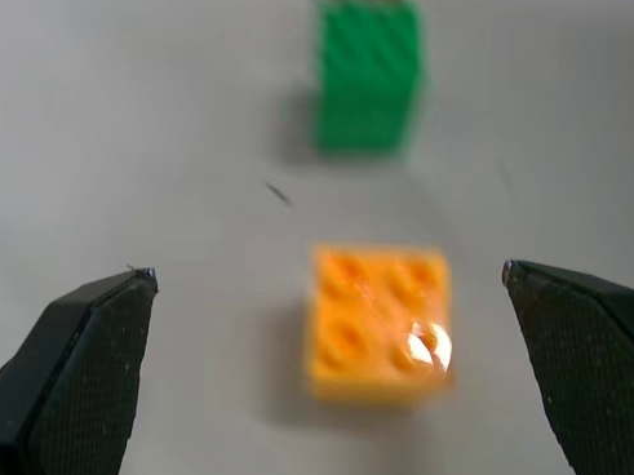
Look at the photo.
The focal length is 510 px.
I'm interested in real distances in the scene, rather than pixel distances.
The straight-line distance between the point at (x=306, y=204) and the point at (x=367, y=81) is 3.9 cm.
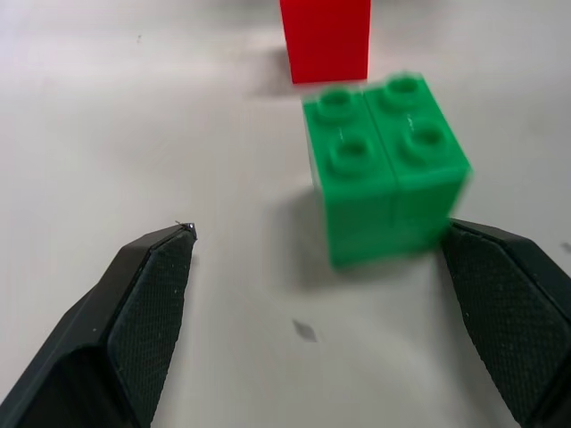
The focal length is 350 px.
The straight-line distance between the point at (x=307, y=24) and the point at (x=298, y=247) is 7.8 cm.
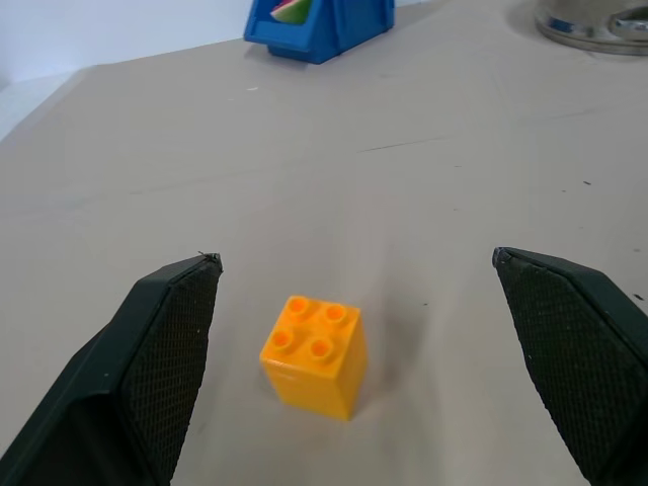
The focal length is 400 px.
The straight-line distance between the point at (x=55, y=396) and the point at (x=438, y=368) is 14.9 cm.
